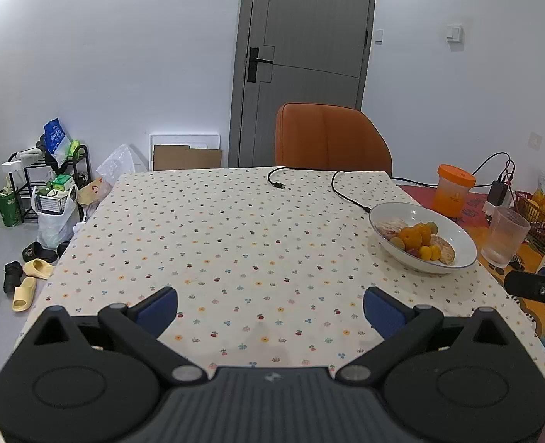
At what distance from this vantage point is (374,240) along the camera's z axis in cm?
47.4

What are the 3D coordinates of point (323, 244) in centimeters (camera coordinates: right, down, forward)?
(8.0, 3.6, 44.5)

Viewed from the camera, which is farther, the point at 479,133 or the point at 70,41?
the point at 70,41

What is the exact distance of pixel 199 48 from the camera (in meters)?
1.503

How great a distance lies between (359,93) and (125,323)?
2069 millimetres

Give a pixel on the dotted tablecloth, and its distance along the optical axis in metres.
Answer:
(217,241), 0.428 metres

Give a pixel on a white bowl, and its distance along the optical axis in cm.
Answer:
(464,239), 44.3 cm

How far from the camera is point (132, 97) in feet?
5.117

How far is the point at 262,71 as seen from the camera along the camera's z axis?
1.640 meters

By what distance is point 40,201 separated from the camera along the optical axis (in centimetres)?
134.7

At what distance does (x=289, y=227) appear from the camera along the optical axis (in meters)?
0.481

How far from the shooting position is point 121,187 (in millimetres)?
556

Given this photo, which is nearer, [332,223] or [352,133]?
[332,223]

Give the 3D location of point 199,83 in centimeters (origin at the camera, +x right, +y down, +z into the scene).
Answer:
(-46.0, -86.7, 161.7)

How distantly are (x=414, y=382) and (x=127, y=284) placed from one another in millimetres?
346

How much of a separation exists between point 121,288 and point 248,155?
167.1cm

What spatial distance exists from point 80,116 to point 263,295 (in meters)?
1.907

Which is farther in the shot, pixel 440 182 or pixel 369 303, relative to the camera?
pixel 440 182

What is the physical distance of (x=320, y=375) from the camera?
5.9 centimetres
